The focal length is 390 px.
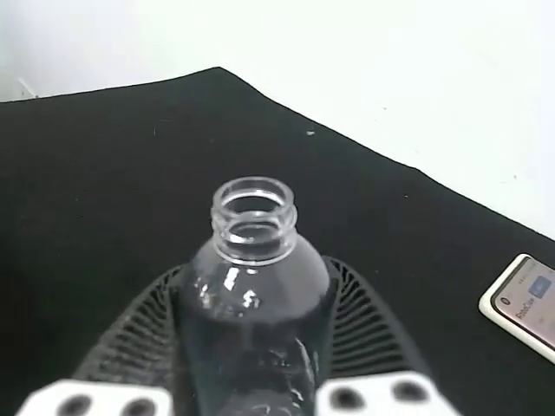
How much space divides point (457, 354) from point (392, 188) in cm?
14.6

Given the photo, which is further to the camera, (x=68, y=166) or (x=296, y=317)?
(x=68, y=166)

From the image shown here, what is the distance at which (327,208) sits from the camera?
278 mm

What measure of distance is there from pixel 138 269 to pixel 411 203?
0.675ft

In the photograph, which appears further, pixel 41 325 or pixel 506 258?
pixel 506 258

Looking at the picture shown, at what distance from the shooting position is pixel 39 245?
0.212 meters

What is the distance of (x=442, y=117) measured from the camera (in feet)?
1.203

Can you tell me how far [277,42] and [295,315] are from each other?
0.431 m

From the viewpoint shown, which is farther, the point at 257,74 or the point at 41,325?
the point at 257,74

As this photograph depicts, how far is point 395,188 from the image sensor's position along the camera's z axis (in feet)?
1.044

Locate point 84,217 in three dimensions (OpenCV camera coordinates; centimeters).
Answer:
(-11.1, 0.9, 23.4)

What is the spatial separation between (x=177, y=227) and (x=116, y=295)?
0.058 m

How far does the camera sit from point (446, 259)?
0.845 ft

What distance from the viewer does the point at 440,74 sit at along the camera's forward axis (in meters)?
0.357

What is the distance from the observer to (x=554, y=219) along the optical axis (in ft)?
1.077

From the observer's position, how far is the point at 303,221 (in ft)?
0.858

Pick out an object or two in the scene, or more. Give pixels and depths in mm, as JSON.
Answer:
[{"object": "phone", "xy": [522, 302], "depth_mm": 231}, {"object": "open-necked bottle", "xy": [253, 261], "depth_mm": 102}]

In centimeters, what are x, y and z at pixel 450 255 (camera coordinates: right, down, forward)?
(11.8, 3.5, 26.3)
